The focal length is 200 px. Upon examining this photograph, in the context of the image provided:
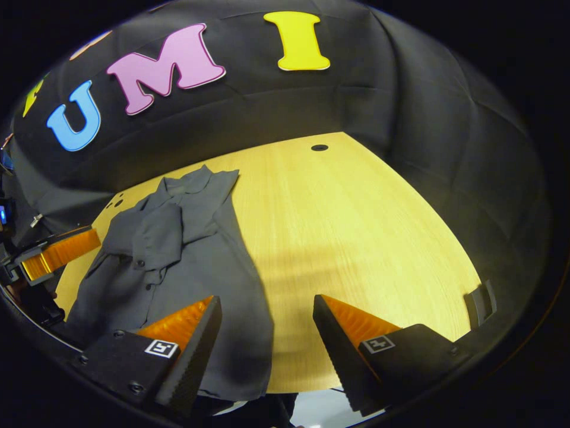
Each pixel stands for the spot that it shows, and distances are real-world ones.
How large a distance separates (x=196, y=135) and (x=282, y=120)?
1.017 feet

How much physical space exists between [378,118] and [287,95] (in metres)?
0.34

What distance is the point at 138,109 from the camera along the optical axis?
39.0 cm

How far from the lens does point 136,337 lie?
5.0 centimetres

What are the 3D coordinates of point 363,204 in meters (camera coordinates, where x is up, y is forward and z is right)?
(0.020, 0.339, 0.150)

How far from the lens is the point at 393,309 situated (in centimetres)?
18.3

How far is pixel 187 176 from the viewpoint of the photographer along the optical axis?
1.865ft

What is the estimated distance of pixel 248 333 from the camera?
186 mm

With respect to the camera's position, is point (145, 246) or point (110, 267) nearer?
point (145, 246)

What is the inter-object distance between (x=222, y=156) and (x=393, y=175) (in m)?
0.59

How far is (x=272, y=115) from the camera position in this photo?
1.847 ft

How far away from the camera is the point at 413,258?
230mm

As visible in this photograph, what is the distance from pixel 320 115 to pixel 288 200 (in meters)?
0.44

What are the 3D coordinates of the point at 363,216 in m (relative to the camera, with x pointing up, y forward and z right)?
(-0.003, 0.317, 0.140)

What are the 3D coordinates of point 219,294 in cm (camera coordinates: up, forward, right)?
(-12.9, 23.4, -9.0)

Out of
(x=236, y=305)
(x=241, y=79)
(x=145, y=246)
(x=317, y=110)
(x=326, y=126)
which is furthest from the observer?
(x=326, y=126)

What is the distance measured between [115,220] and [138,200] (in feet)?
0.74

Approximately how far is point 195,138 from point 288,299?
2.116 feet

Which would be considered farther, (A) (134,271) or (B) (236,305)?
(A) (134,271)

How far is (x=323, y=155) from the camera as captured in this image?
0.53 metres

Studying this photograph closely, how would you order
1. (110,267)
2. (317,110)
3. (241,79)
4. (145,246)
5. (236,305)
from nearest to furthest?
(236,305) < (145,246) < (110,267) < (241,79) < (317,110)

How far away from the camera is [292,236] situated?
311 millimetres

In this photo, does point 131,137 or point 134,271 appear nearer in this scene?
point 134,271
